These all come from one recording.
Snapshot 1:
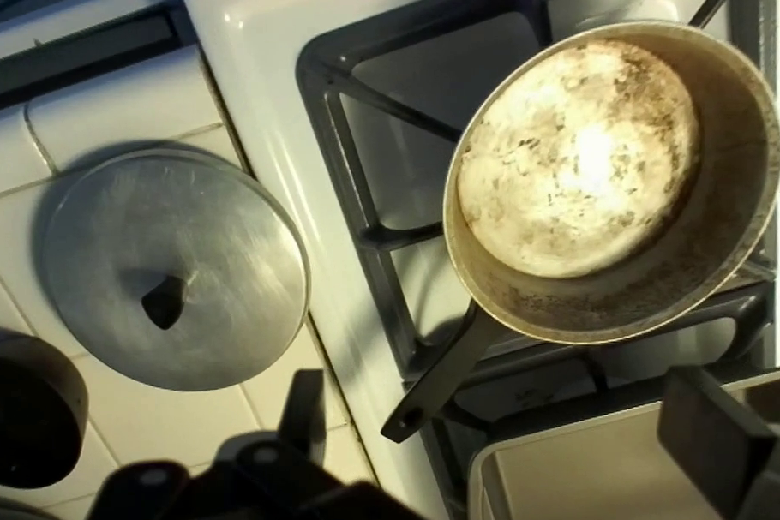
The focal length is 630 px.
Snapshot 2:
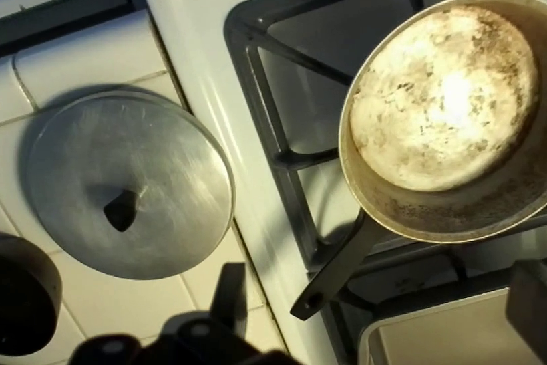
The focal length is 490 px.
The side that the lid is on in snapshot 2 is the left.
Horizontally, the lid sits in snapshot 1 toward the left.
